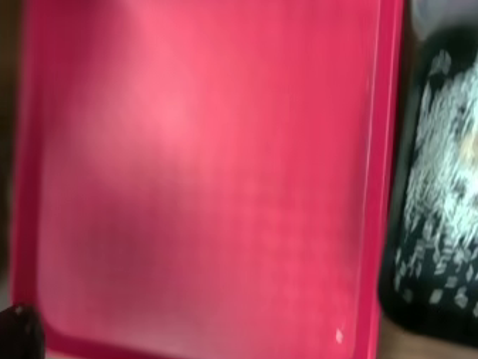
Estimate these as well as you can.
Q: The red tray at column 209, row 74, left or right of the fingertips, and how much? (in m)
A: For the red tray at column 209, row 74: 0.043 meters left.
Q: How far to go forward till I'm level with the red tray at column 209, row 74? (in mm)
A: 271 millimeters along the approach axis.
